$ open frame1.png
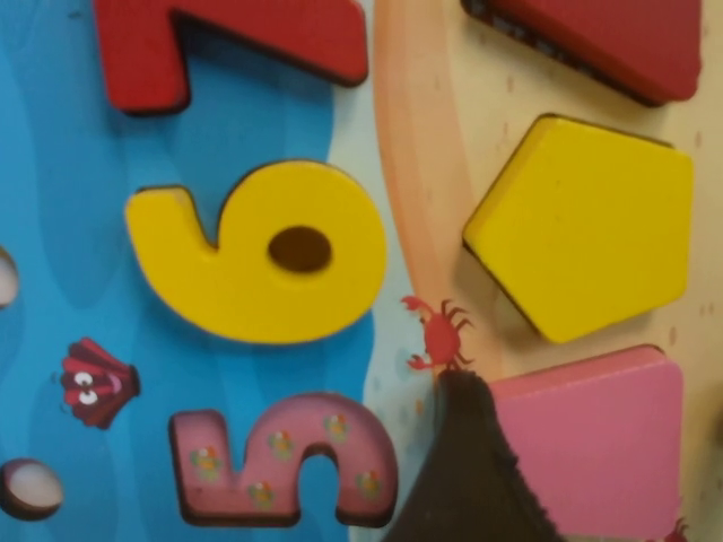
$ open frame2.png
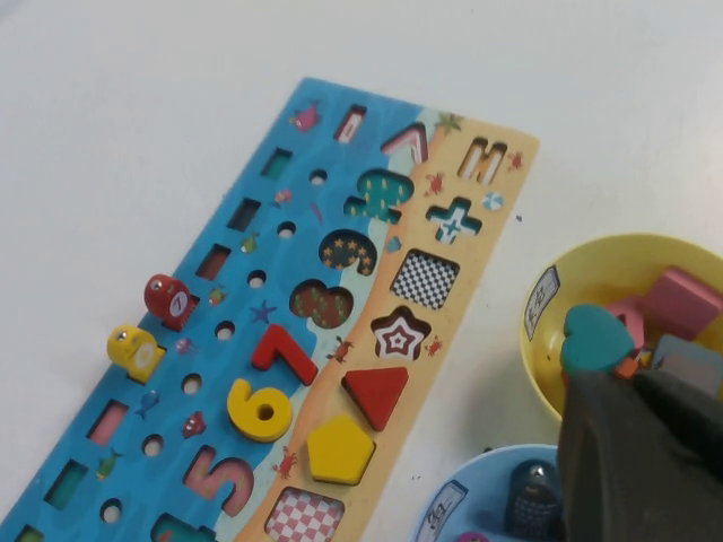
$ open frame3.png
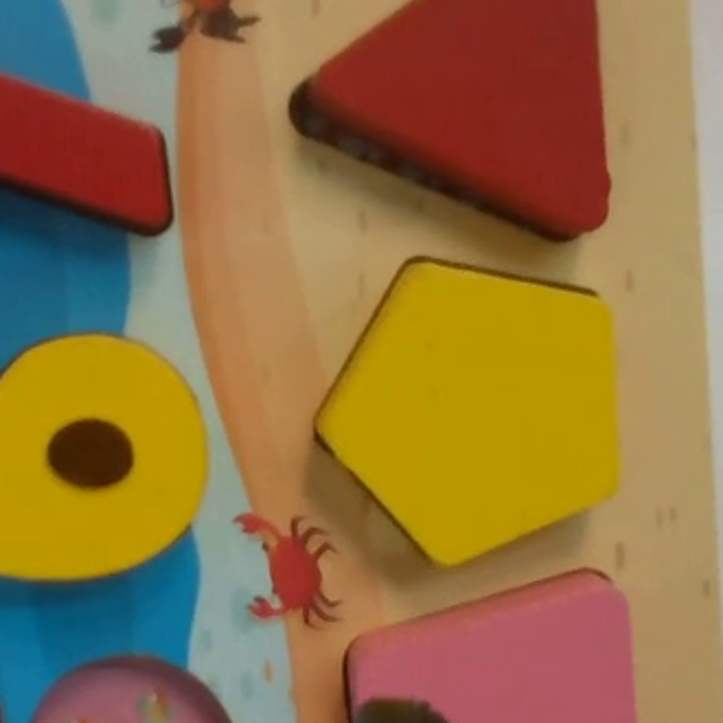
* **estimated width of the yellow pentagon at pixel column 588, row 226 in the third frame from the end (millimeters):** 35
